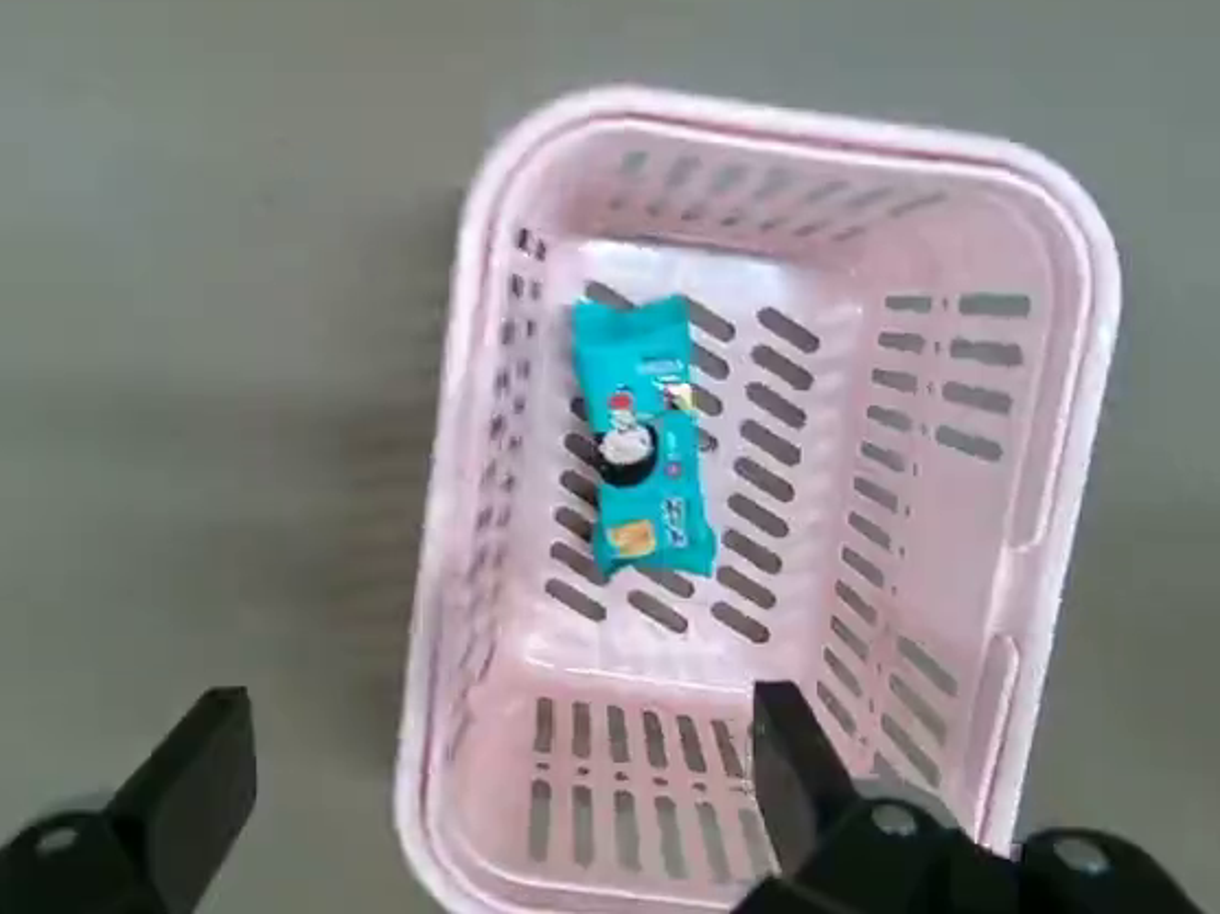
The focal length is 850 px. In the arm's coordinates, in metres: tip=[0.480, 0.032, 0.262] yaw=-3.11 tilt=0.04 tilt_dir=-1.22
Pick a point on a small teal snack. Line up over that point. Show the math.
Small teal snack: at (629, 353)
Spot straight below the gripper: (547, 461)
Gap right in the image: about 0.037 m
Gap up in the image: about 0.053 m
Image right, in the arm's axes = (cos(yaw), sin(yaw)) = (cos(-3.11), sin(-3.11)) = (-1.000, -0.032)
Image up, in the arm's axes = (-sin(yaw), cos(yaw)) = (0.032, -1.000)
Move = gap right * image right + gap up * image up = 0.037 * (-1.000, -0.032) + 0.053 * (0.032, -1.000) = (-0.035, -0.054) m
New position = tip + move = (0.480, 0.032) + (-0.035, -0.054) = (0.445, -0.022) m
Distance to move = sqrt((-0.035)^2 + (-0.054)^2) = 0.064 m
Already lined up (within 0.02 m)? 0.064 >= 0.02, so no
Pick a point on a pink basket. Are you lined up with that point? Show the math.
Pink basket: at (901, 290)
Spot straight below the gripper: (547, 461)
Gap right in the image: about 0.155 m
Gap up in the image: about 0.080 m
Image right, in the arm's axes = (cos(yaw), sin(yaw)) = (cos(-3.11), sin(-3.11)) = (-1.000, -0.032)
Image up, in the arm's axes = (-sin(yaw), cos(yaw)) = (0.032, -1.000)
Move = gap right * image right + gap up * image up = 0.155 * (-1.000, -0.032) + 0.080 * (0.032, -1.000) = (-0.152, -0.085) m
New position = tip + move = (0.480, 0.032) + (-0.152, -0.085) = (0.328, -0.053) m
Distance to move = sqrt((-0.152)^2 + (-0.085)^2) = 0.174 m
Lined up (within 0.02 m)? 0.174 >= 0.02, so no
